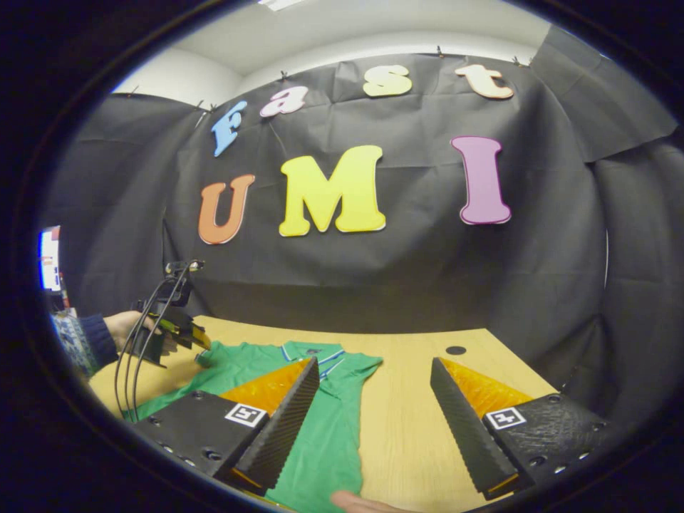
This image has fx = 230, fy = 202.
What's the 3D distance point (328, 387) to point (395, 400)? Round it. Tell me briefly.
About 5 inches apart.

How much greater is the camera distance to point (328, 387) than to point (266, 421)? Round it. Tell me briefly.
Close to 12 inches.

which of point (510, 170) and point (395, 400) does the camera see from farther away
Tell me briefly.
I'd go with point (510, 170).

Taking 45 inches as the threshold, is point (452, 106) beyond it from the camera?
nope

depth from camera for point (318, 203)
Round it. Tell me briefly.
Depth: 27 inches.

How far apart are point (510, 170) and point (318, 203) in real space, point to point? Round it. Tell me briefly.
Around 24 inches, point to point.

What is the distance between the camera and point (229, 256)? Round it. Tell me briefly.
I'd estimate 31 inches.

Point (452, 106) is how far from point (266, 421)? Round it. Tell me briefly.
Around 38 inches.

